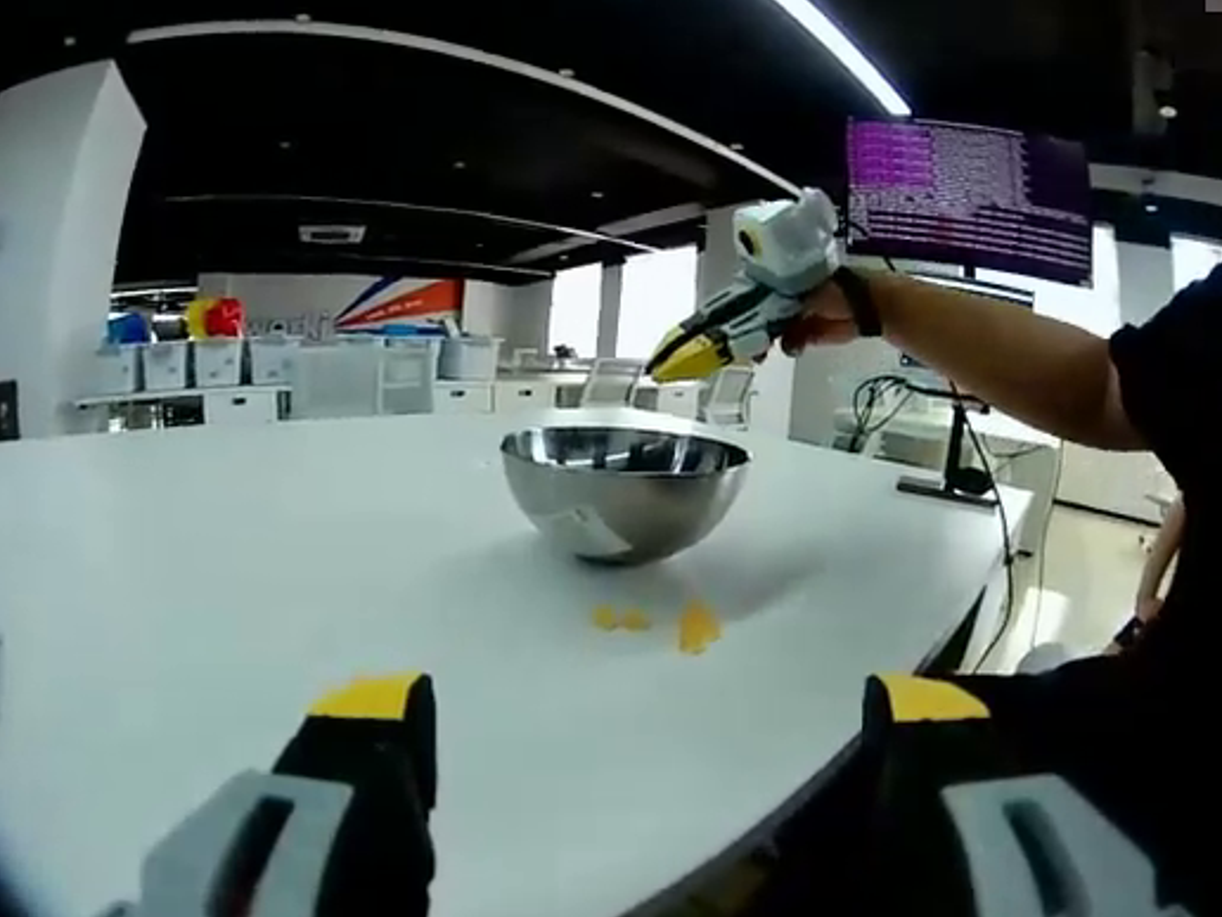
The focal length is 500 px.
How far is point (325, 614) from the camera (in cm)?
25.1
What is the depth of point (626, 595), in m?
0.334
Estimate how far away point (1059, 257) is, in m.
0.776
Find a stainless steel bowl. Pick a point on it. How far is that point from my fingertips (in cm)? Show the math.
Where the fingertips would meet: at (641, 635), depth ≈ 12.4 cm
Stainless steel bowl: at (616, 494), depth ≈ 31.1 cm
Ahead = object depth - fingertip depth = 31.1 - 12.4 = 18.7 cm
Right of the fingertips ≈ -1.9 cm
Down from the fingertips ≈ -1.8 cm
Straight-line distance = √(ahead² + right² + down²) = √(18.7² + (-1.9)² + (-1.8)²) = 18.9 cm
